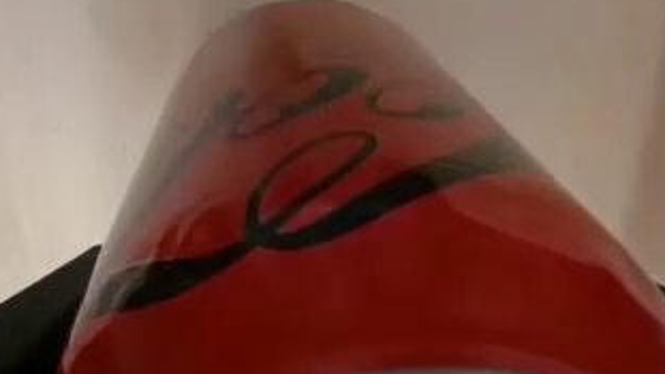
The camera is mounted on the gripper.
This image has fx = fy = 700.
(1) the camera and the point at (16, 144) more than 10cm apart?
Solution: yep
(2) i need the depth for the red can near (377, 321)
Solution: about 5.9cm
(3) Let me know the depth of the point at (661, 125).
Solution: about 20.2cm
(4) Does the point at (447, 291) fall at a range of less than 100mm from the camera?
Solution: yep
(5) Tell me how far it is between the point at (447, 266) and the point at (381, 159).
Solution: about 1.7cm
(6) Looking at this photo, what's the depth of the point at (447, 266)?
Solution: about 6.4cm
